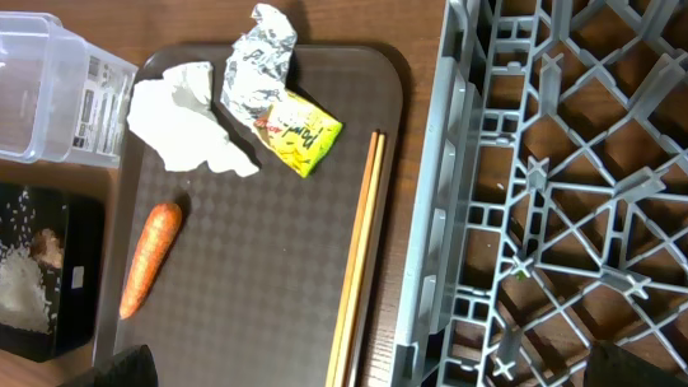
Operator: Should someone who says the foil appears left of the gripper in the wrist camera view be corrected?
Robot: no
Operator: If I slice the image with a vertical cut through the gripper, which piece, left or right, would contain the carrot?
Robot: left
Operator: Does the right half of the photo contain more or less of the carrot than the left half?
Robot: less
